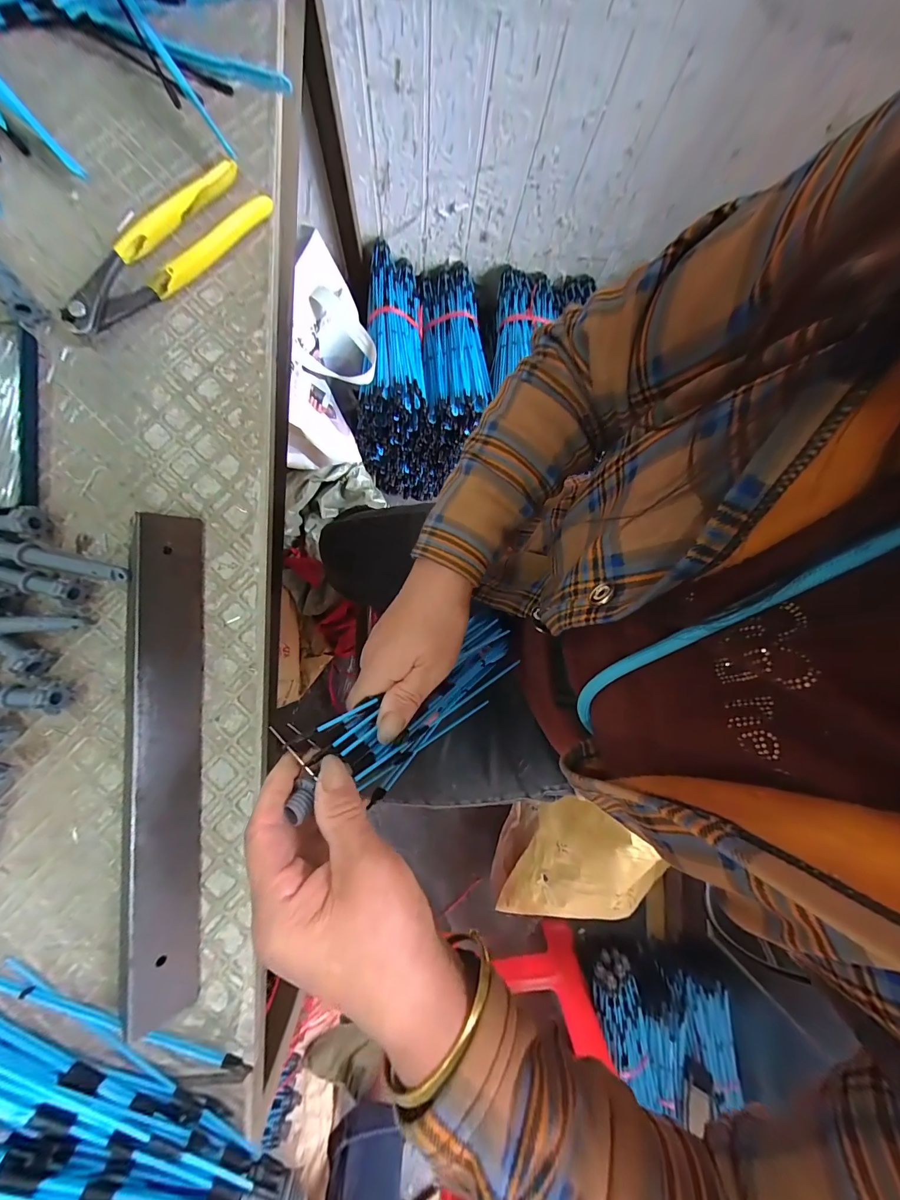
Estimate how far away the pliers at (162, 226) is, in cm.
26.9
